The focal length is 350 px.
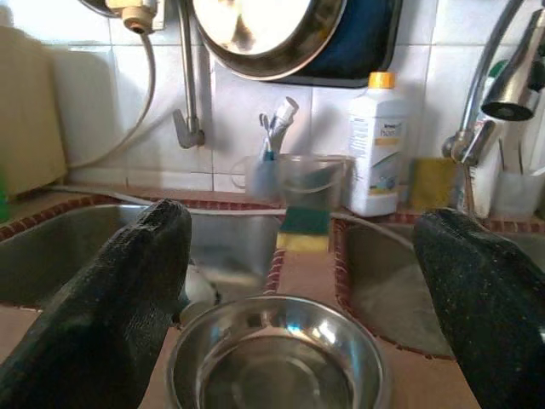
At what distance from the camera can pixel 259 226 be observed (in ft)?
1.925

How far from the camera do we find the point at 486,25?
1.769ft

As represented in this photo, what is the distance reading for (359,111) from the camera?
0.534m

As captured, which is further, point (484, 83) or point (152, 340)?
point (484, 83)

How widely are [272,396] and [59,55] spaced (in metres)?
0.726

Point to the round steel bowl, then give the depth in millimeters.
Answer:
(277, 362), 259 millimeters

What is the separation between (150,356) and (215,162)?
0.617 metres

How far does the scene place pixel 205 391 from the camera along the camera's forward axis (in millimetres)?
227

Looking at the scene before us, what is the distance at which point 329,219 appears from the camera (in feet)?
1.574

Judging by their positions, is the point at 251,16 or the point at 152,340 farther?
the point at 251,16

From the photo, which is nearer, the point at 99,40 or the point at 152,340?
the point at 152,340

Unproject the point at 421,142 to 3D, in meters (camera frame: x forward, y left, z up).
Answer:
(0.603, -0.265, 0.098)

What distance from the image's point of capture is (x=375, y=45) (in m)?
0.531

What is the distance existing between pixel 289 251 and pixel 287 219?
0.181 ft

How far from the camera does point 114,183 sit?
72.0 cm

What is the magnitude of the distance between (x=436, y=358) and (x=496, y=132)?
0.397m

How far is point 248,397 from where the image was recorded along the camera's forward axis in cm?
23.0

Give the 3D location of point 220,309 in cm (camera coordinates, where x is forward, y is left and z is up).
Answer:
(27.2, 4.1, -8.9)
